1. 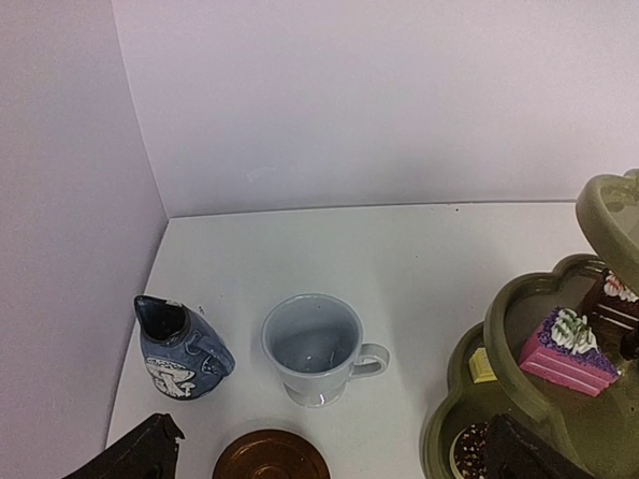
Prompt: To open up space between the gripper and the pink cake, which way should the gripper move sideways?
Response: left

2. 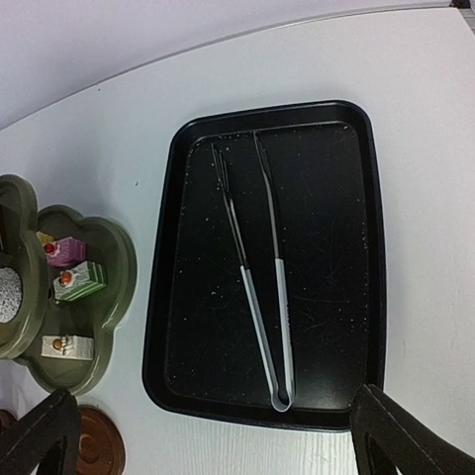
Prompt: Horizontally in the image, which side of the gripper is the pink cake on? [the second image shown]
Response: left

